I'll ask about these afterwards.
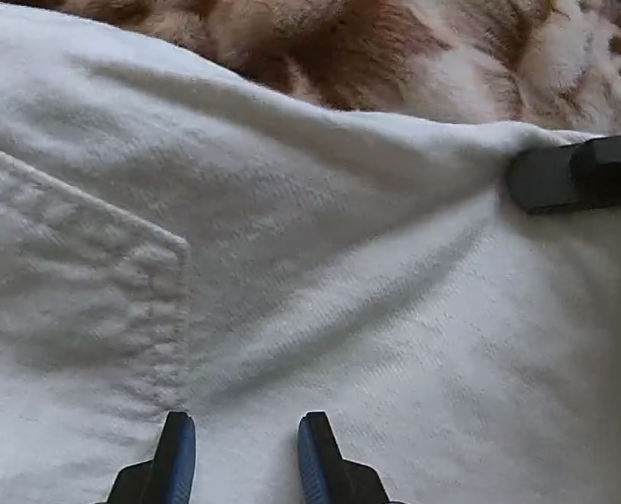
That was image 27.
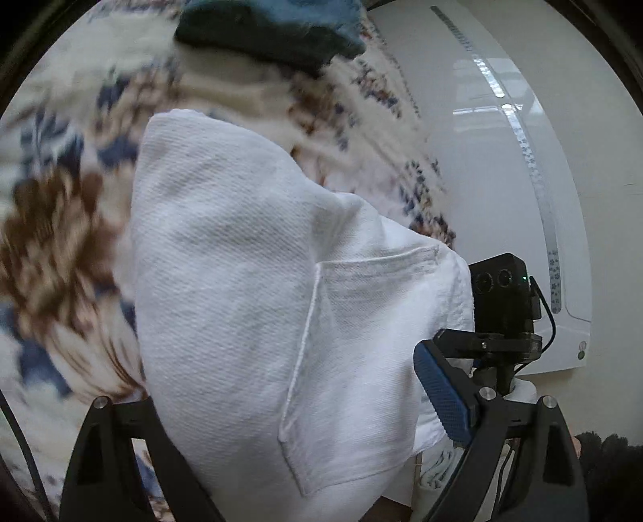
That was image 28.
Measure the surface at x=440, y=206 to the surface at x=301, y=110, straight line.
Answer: approximately 42.4cm
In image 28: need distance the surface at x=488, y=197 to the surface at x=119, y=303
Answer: approximately 81.9cm
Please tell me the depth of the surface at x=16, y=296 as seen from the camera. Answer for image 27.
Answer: approximately 11.3cm
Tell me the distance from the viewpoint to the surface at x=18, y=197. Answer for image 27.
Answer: approximately 11.2cm
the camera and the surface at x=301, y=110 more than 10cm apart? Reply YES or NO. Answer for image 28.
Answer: YES
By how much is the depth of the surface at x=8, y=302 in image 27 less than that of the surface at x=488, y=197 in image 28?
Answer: 47.9cm
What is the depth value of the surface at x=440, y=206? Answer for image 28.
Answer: approximately 55.1cm
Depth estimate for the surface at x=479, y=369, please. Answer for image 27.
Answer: approximately 15.9cm
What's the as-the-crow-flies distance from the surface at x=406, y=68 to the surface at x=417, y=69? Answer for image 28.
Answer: approximately 4.5cm
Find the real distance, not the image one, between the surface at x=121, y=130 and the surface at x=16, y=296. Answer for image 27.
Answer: approximately 5.5cm
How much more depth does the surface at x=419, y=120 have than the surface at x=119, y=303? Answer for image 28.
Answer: approximately 45.3cm
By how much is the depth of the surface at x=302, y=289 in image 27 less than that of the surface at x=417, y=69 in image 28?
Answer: 52.2cm
